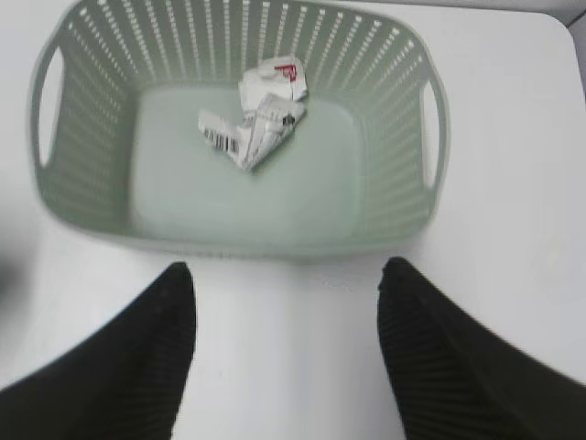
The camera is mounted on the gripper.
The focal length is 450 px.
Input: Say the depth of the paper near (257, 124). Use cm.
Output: about 29.1 centimeters
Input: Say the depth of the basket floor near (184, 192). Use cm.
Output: about 30.2 centimeters
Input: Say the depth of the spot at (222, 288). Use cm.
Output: about 29.3 centimeters
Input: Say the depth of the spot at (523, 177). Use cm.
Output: about 34.1 centimeters
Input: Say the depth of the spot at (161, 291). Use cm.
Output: about 9.9 centimeters
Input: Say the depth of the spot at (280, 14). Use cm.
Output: about 26.2 centimeters
